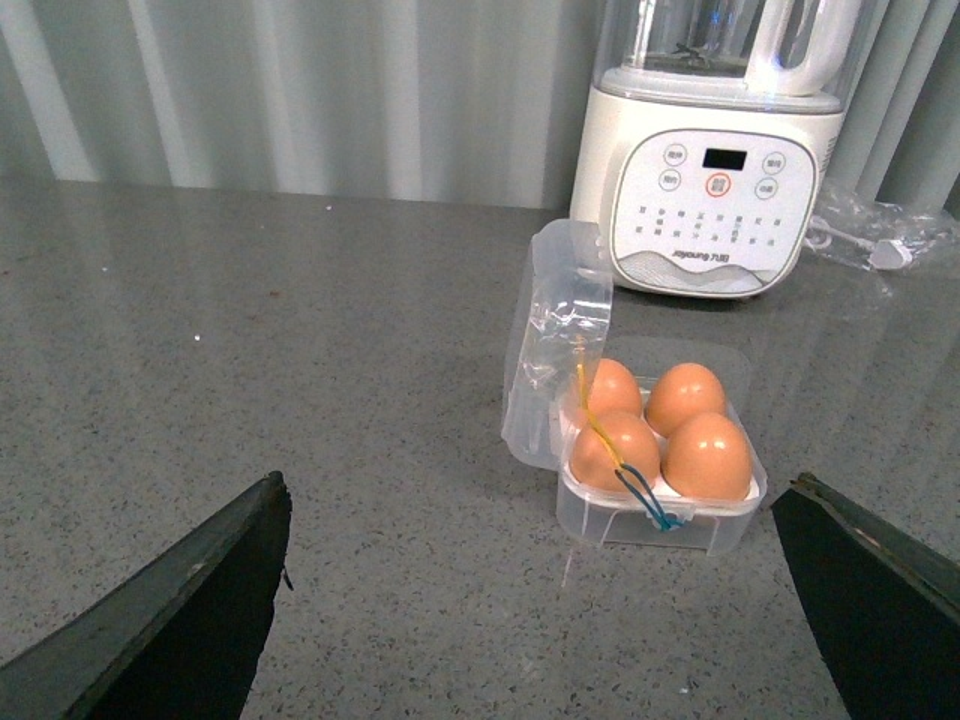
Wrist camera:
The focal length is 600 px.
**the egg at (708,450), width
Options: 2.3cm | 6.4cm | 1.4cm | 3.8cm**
3.8cm

